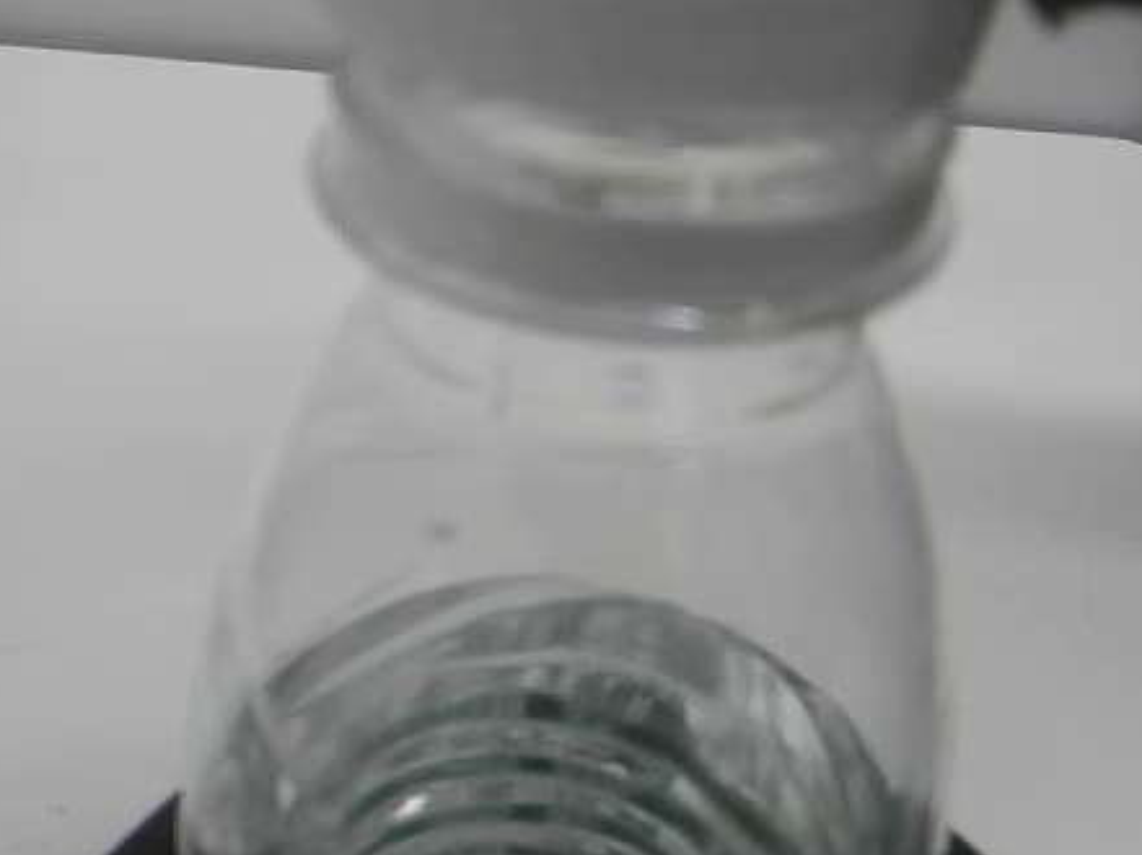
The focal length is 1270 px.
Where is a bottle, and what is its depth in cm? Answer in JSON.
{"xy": [635, 488], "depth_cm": 29.9}
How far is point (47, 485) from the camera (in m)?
0.288
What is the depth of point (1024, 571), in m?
0.268
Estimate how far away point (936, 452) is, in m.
0.305
